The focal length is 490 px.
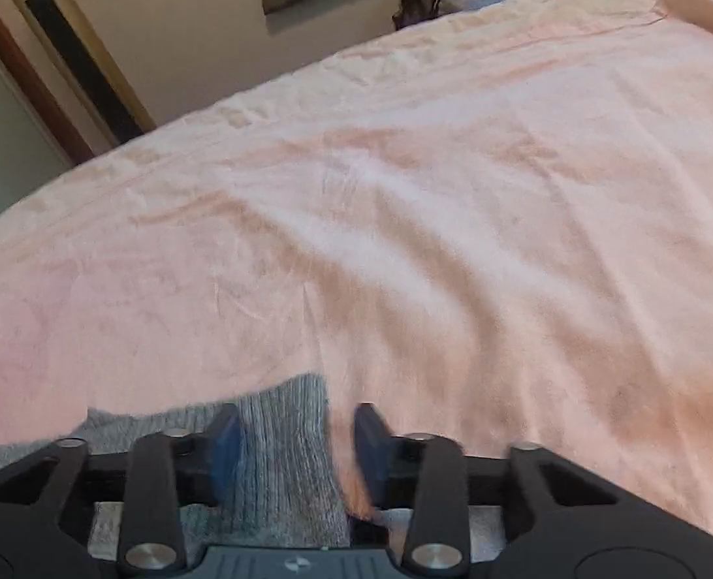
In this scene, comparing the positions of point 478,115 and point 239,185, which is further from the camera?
point 239,185

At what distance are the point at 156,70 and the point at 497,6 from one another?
1.046 m

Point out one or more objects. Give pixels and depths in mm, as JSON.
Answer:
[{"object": "pink sheet", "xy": [432, 223], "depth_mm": 228}, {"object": "grey garment", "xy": [289, 478], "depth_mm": 142}]

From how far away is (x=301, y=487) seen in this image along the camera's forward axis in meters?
0.138

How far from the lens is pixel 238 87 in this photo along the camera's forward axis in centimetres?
123.8

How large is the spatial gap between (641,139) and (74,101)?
1452 mm

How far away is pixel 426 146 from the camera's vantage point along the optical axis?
283mm

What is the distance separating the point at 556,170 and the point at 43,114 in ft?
4.787

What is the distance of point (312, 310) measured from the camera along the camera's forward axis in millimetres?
220

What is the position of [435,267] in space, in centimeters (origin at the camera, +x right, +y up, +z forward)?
(3.4, 0.9, 20.6)

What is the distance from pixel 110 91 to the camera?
999 mm

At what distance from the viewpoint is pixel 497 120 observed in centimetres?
27.6

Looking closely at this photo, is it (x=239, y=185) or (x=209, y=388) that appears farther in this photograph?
(x=239, y=185)

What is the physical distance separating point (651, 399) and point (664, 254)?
0.213 feet

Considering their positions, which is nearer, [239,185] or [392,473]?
[392,473]

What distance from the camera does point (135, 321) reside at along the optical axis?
0.269m

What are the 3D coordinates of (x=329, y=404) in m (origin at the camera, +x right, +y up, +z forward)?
(-0.010, -0.043, 0.178)

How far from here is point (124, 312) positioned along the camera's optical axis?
280 mm
